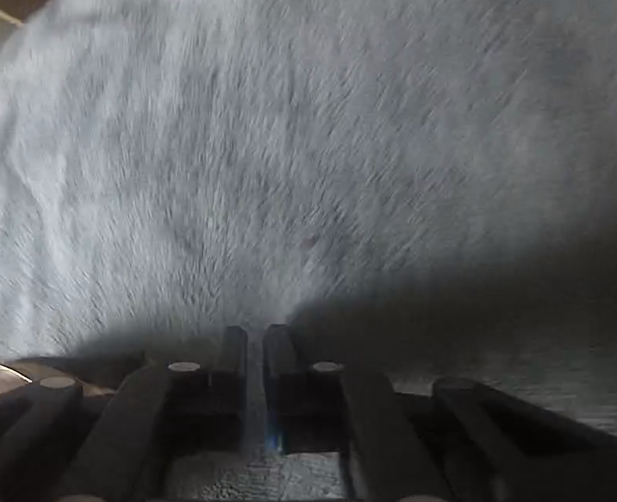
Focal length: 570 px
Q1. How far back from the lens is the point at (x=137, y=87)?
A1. Roughly 218 mm.

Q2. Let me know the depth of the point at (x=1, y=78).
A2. Roughly 314 mm.

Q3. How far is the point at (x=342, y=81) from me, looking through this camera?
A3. Roughly 160 mm.

